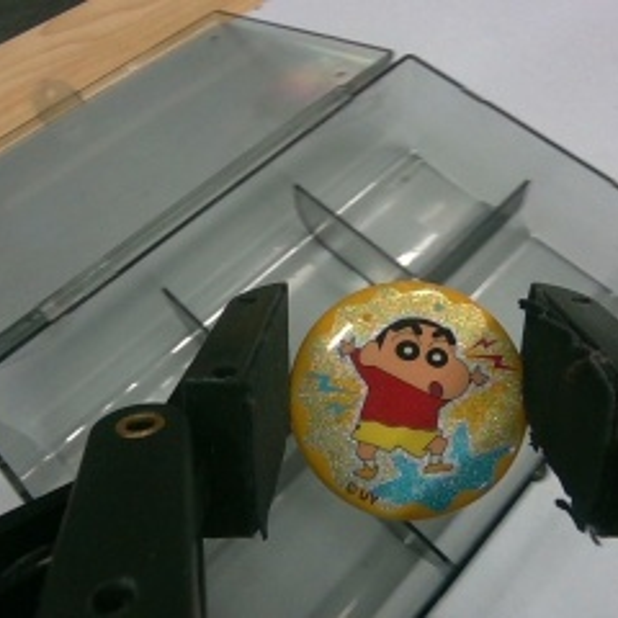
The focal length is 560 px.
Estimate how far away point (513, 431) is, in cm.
8.7
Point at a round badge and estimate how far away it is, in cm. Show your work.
Location: (405, 379)
Edge pixels: (408, 281), (408, 518)
Apparent size = 518 - 281 = 237 px
Actual size ≈ 3.8 cm
Distance = focal length * actual size / apparent size = 560 * 3.8 / 237 = 9.0 cm
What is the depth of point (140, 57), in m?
0.263
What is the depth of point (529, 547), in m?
0.169
